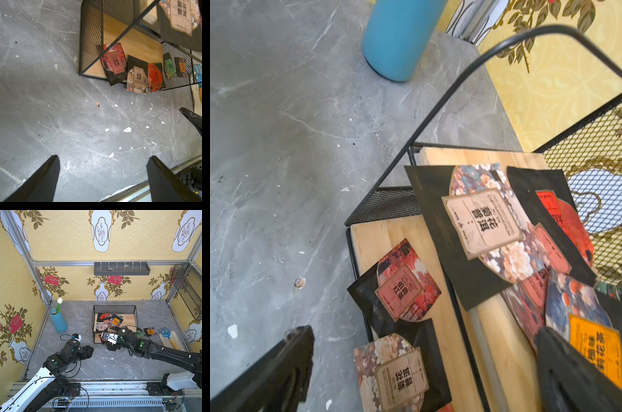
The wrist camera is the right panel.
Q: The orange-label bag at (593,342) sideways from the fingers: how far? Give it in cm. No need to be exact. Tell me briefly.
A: 11 cm to the right, more or less.
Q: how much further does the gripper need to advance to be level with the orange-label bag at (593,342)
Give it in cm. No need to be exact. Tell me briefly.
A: Estimated 4 cm.
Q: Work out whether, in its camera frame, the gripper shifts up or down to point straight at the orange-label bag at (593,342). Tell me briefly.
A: In the picture, down.
